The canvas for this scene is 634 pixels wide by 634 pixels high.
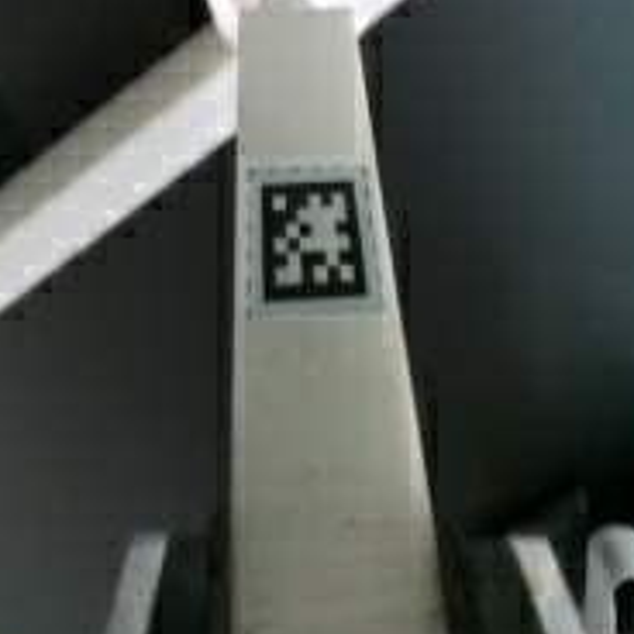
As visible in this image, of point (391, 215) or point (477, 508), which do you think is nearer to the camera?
point (391, 215)

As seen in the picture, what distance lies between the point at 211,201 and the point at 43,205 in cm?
8.7

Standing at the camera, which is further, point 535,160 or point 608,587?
point 608,587

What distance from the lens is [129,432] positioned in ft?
1.19

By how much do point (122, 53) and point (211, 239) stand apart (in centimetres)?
7.9

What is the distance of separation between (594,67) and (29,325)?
0.34 m

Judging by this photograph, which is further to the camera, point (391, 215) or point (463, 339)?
point (463, 339)

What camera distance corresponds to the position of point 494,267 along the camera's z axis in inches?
14.81

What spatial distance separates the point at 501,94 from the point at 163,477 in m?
0.27

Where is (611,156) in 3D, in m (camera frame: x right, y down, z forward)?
(0.193, -0.059, 0.360)

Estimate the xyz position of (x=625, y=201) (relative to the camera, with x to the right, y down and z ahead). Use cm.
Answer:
(21.2, -4.5, 37.9)

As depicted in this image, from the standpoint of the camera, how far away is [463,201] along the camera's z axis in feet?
1.14

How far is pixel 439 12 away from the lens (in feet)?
0.96

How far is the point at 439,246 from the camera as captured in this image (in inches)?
14.10

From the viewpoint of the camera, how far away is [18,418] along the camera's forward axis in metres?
0.34

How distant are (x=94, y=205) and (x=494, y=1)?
0.715ft

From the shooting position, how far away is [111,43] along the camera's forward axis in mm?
259

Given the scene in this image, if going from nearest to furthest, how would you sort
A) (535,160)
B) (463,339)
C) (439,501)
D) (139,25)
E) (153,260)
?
1. (139,25)
2. (153,260)
3. (535,160)
4. (463,339)
5. (439,501)

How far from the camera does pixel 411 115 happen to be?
0.31 m

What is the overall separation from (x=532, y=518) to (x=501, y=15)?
0.30 meters

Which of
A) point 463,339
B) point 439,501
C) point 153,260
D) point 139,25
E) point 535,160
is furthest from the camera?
point 439,501

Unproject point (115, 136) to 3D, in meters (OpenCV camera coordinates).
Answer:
(-0.097, -0.049, 0.258)

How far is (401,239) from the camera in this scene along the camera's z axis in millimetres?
349
